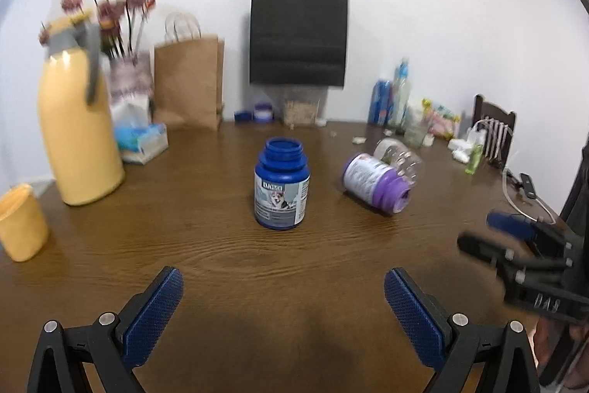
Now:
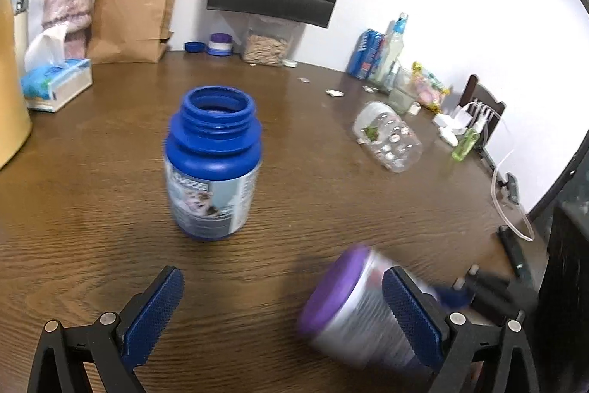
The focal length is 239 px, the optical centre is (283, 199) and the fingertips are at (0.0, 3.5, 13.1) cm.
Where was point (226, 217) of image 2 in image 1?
[293, 209]
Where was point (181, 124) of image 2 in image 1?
[264, 155]
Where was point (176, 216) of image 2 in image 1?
[260, 215]
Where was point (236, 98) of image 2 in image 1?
[291, 142]
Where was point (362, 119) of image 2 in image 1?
[377, 154]
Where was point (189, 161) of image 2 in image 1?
[270, 174]
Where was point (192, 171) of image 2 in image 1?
[273, 180]
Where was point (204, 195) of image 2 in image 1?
[280, 194]
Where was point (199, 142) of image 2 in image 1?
[275, 164]
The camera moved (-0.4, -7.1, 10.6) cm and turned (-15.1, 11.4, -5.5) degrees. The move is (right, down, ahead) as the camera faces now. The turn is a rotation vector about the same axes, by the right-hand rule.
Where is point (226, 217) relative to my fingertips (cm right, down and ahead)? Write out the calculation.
In image 1: (293, 209)
Lens distortion: small
Corrected for the turn = (293, 209) rotated by (15.1, -11.4, 5.5) degrees = (247, 143)
Parallax in y = 143 - 217 = -74 px
Pixels from centre = 143 - 199 = -56 px
Depth = (focal length × move down - pixels from centre × move ahead) / parallax = (239 × (-7.1) - (-56) × 10.6) / (-74) = (-1696.9 - (-593.6)) / (-74) = -1103.3 / (-74) = 14.9 cm
Right of the camera = (x - centre x) × depth / focal length = (226 - 283) × 14.9 / 239 = -3.6 cm
Down from the camera = (y - centre y) × depth / focal length = (217 - 199) × 14.9 / 239 = 1.1 cm
Offset = (right, down, depth) - fingertips = (-3.6, 1.1, 14.9) - (0.0, 3.5, 13.1) = (-3.6, -2.4, 1.8) cm
Is that point where the fingertips would close? no
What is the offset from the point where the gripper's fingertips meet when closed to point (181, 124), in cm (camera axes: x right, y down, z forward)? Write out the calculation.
In image 1: (264, 155)
Lens distortion: too large to triangulate
Estimated depth ≈ 11.5 cm
Right of the camera ≈ -5.4 cm
Down from the camera ≈ -4.0 cm
Offset = (right, down, depth) - fingertips = (-5.4, -4.0, 11.5) - (0.0, 3.5, 13.1) = (-5.4, -7.5, -1.6) cm
Is that point where the fingertips would close? no
